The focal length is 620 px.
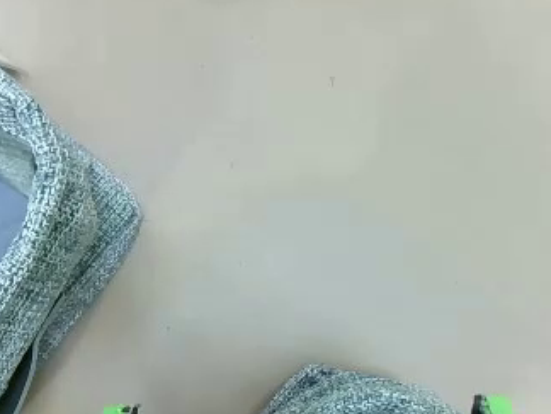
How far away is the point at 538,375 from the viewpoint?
0.273 metres

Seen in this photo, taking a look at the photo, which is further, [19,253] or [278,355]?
[278,355]

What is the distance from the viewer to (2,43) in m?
0.275

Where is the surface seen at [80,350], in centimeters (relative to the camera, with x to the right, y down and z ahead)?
(-8.4, 6.1, 25.1)

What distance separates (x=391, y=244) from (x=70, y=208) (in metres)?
0.156

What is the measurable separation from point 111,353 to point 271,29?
0.552 feet

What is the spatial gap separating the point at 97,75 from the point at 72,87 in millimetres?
13

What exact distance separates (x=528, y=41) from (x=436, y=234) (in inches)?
4.92

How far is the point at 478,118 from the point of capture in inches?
11.66

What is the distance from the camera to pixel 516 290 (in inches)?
11.04

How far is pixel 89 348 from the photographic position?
252mm

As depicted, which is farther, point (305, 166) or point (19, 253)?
point (305, 166)

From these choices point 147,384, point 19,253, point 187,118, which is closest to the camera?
point 19,253

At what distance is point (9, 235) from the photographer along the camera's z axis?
249mm

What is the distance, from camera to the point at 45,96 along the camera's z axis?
0.892 ft

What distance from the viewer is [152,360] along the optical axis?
0.833ft

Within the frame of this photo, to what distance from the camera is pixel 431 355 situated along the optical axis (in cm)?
26.9

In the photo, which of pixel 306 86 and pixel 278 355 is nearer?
pixel 278 355

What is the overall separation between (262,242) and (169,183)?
49mm

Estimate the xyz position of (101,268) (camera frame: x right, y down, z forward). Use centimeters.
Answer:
(-7.4, 2.5, 25.3)

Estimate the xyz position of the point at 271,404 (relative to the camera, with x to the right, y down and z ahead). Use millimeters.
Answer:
(-2, 84, 253)

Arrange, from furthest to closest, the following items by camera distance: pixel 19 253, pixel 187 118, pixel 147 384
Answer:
pixel 187 118, pixel 147 384, pixel 19 253
